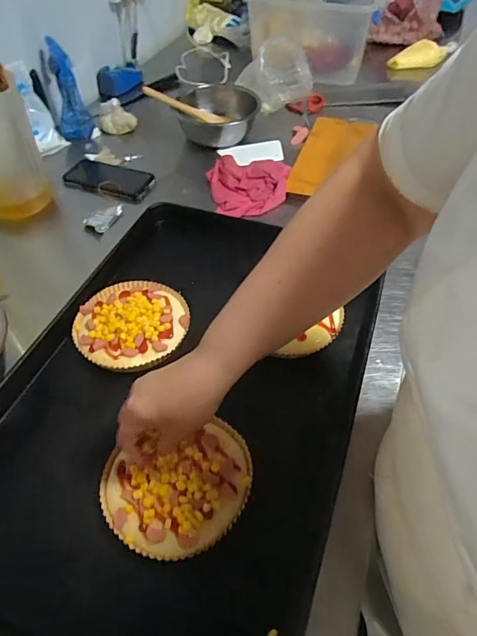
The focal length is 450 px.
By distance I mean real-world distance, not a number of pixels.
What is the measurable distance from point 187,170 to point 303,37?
1.820 ft

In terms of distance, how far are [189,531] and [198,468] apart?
0.214 feet

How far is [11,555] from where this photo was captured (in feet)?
1.42

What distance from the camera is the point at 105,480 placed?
1.484ft

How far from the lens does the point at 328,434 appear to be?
0.52 metres

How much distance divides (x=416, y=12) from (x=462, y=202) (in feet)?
4.08

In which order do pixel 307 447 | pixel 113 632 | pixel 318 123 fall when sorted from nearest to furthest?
pixel 113 632 → pixel 307 447 → pixel 318 123

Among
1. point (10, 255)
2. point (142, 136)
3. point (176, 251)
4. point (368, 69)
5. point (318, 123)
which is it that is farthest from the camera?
point (368, 69)

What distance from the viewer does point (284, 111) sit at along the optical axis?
1002 mm

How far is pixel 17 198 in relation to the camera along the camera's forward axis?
747 mm

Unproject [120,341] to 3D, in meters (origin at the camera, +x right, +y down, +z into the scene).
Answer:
(-0.148, 0.029, 0.563)

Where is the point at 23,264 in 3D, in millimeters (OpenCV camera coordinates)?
(-378, -93, 788)

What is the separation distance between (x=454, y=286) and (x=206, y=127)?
0.74 metres

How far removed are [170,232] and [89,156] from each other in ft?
1.06

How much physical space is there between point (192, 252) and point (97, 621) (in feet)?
1.55

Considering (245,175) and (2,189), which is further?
(245,175)

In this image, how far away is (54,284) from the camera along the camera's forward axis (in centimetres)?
82.4

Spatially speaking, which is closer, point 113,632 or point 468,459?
point 468,459

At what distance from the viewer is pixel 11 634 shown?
0.38 meters

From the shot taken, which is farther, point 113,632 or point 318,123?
point 318,123

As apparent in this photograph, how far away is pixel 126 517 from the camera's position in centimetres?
42.8

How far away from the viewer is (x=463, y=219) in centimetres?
23.3

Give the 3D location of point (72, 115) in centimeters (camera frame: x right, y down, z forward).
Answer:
(-34.7, -42.3, 93.7)
